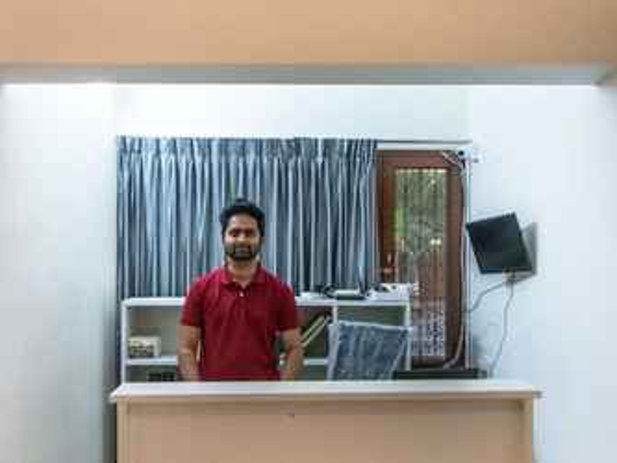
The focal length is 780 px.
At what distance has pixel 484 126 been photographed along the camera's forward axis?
4.45 metres

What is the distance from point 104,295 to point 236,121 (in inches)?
50.8

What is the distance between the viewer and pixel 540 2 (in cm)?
232

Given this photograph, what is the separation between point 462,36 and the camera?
2317mm

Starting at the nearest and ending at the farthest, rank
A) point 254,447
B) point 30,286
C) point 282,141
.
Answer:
point 254,447 → point 30,286 → point 282,141

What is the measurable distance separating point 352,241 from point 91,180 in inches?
60.9

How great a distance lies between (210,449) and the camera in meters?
2.29

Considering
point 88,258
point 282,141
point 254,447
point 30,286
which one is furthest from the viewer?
point 282,141

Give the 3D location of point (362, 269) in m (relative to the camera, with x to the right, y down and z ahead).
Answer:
(0.32, 0.23, 4.60)

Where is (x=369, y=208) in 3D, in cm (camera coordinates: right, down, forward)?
(37, -14, 461)

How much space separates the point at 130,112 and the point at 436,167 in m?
1.89

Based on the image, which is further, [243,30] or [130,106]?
[130,106]

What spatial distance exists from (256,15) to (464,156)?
8.79ft

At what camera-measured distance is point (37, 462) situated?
3.08 metres

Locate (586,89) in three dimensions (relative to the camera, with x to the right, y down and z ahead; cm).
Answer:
(100, -51, 275)

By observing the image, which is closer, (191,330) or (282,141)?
(191,330)

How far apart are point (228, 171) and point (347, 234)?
0.79 m

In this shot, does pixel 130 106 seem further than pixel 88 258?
Yes

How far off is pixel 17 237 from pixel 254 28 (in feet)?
3.76

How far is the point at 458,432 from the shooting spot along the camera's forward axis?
7.49 feet

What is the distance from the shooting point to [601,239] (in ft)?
8.58

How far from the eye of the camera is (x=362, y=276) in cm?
460

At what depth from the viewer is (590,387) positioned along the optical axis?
279 cm
